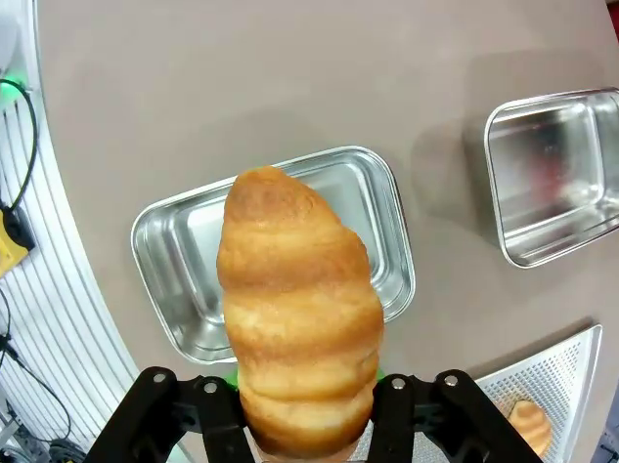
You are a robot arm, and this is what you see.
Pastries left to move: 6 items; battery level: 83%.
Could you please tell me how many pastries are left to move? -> 6 items
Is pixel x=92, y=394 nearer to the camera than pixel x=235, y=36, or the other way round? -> pixel x=235, y=36
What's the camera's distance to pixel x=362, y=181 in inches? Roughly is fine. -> 11
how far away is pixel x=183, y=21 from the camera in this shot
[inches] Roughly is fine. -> 10
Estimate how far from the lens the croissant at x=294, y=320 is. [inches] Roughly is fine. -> 4
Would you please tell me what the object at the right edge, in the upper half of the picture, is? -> It is a shiny, empty metal container.
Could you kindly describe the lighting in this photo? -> Bright, with soft shadows
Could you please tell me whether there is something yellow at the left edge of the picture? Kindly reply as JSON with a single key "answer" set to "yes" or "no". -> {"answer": "yes"}
